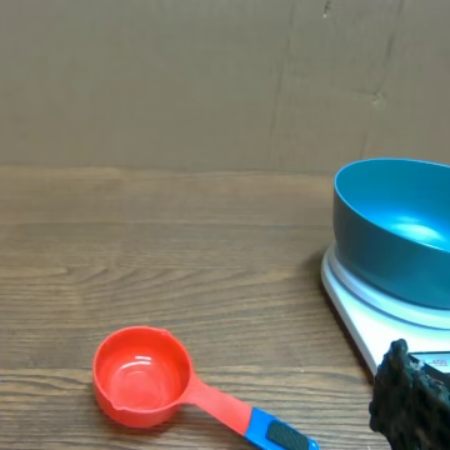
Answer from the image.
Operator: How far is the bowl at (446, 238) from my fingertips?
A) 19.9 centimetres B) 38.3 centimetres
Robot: B
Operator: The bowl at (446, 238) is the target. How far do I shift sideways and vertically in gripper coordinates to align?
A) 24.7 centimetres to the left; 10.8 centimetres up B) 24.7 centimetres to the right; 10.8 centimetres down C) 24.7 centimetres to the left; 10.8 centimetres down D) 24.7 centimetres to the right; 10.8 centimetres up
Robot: B
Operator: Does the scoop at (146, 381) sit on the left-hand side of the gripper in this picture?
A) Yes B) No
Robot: A
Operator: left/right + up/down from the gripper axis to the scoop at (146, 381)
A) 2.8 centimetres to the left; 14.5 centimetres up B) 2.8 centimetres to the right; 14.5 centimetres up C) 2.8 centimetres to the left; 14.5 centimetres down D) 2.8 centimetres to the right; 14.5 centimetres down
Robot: C
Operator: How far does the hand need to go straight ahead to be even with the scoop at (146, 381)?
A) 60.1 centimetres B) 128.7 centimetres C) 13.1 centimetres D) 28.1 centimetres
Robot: C
